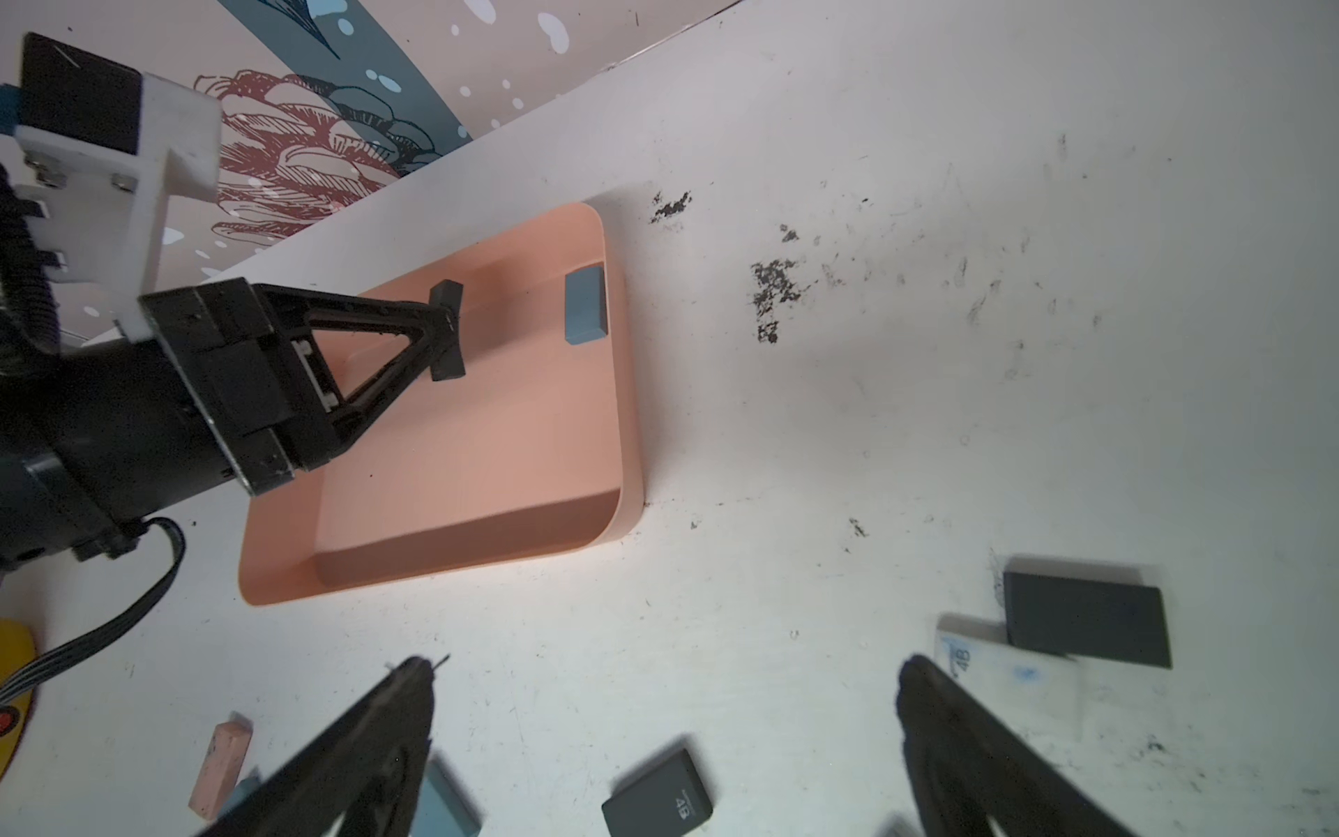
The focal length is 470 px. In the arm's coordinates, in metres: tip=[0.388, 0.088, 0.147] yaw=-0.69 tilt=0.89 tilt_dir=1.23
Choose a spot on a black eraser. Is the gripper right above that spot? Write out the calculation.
Black eraser: pixel (1104, 620)
Where the gripper would land: (782, 640)
Error right in the picture ~ 0.115 m
Error up in the picture ~ 0.010 m
Picture right, in the arm's axes = (cos(yaw), sin(yaw)) = (cos(-0.69), sin(-0.69)) = (0.771, -0.637)
Picture up, in the arm's axes = (-sin(yaw), cos(yaw)) = (0.637, 0.771)
Move = error right * picture right + error up * picture up = 0.115 * (0.771, -0.637) + 0.010 * (0.637, 0.771) = (0.095, -0.066) m
Goal = tip + move = (0.388, 0.088) + (0.095, -0.066) = (0.483, 0.022) m
Distance to move = sqrt(0.095**2 + (-0.066)**2) = 0.116 m
Lined up (within 0.02 m)? 0.116 >= 0.02, so no
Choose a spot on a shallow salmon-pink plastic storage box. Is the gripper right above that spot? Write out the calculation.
Shallow salmon-pink plastic storage box: pixel (495, 469)
Where the gripper would land: (782, 640)
Error right in the picture ~ -0.167 m
Error up in the picture ~ 0.086 m
Picture right, in the arm's axes = (cos(yaw), sin(yaw)) = (cos(-0.69), sin(-0.69)) = (0.771, -0.637)
Picture up, in the arm's axes = (-sin(yaw), cos(yaw)) = (0.637, 0.771)
Move = error right * picture right + error up * picture up = -0.167 * (0.771, -0.637) + 0.086 * (0.637, 0.771) = (-0.074, 0.173) m
Goal = tip + move = (0.388, 0.088) + (-0.074, 0.173) = (0.314, 0.261) m
Distance to move = sqrt((-0.074)**2 + 0.173**2) = 0.188 m
Lined up (within 0.02 m)? 0.188 >= 0.02, so no
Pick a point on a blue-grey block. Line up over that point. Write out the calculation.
Blue-grey block: pixel (588, 315)
Where the gripper would land: (782, 640)
Error right in the picture ~ -0.101 m
Error up in the picture ~ 0.166 m
Picture right, in the arm's axes = (cos(yaw), sin(yaw)) = (cos(-0.69), sin(-0.69)) = (0.771, -0.637)
Picture up, in the arm's axes = (-sin(yaw), cos(yaw)) = (0.637, 0.771)
Move = error right * picture right + error up * picture up = -0.101 * (0.771, -0.637) + 0.166 * (0.637, 0.771) = (0.028, 0.192) m
Goal = tip + move = (0.388, 0.088) + (0.028, 0.192) = (0.416, 0.280) m
Distance to move = sqrt(0.028**2 + 0.192**2) = 0.194 m
Lined up before moving (within 0.02 m)? 0.194 >= 0.02, so no
